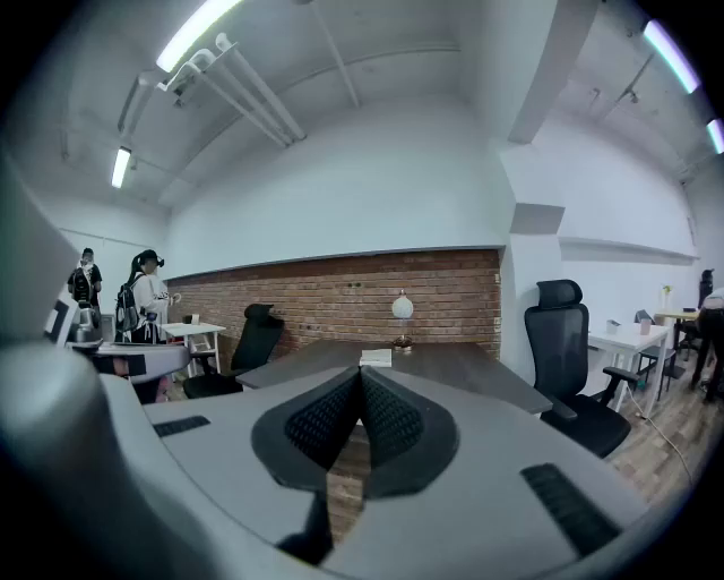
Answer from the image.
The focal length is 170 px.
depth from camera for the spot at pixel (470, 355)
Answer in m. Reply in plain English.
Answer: The spot at pixel (470, 355) is at a depth of 0.84 meters.
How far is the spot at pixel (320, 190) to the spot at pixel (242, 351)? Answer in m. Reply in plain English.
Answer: The distance separating the spot at pixel (320, 190) and the spot at pixel (242, 351) is roughly 1.54 meters.
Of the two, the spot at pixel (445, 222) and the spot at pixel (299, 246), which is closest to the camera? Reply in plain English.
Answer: Of the spot at pixel (445, 222) and the spot at pixel (299, 246), the one in front from the camera's view is the spot at pixel (445, 222).
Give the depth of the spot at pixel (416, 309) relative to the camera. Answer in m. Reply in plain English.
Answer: Measured from the camera, the spot at pixel (416, 309) is 1.19 meters away.
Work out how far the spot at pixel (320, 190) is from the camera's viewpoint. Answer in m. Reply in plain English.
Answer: The camera sees the spot at pixel (320, 190) at a depth of 1.29 meters.
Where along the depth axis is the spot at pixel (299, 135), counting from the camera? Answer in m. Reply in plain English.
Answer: Measured from the camera, the spot at pixel (299, 135) is 1.35 meters away.
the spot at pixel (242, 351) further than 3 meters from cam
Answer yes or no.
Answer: No.
